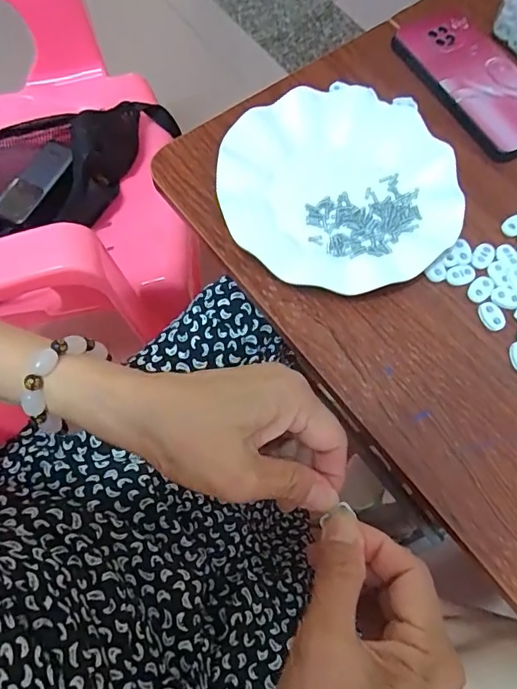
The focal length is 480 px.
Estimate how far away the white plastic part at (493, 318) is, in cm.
36.1
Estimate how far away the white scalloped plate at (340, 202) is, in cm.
38.7
